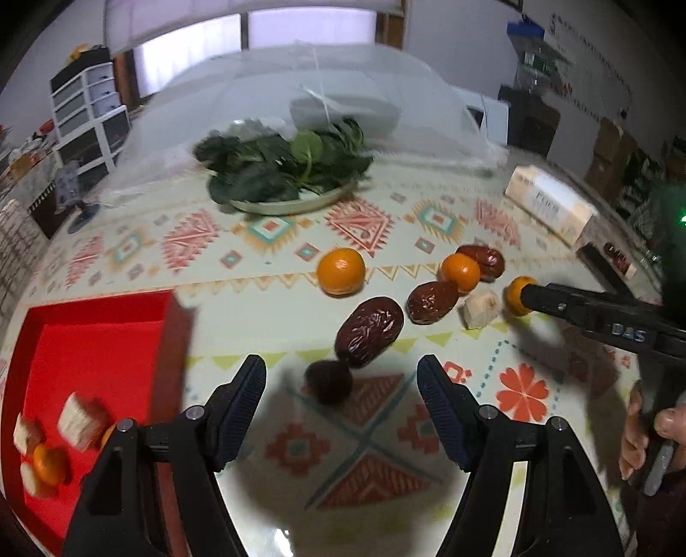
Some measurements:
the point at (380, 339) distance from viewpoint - 16 cm
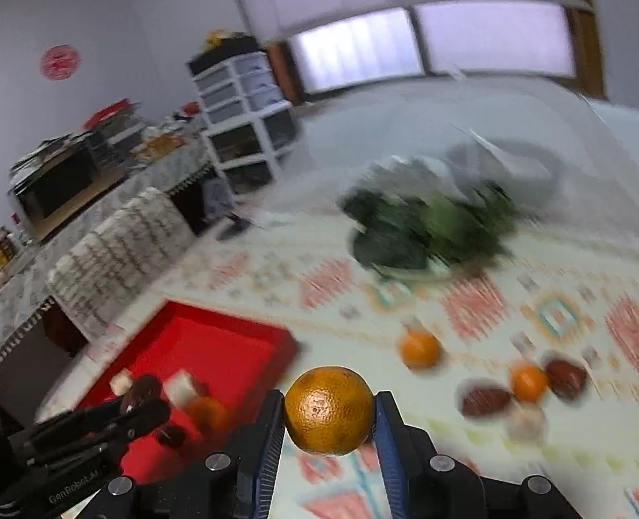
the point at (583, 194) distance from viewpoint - 34 cm
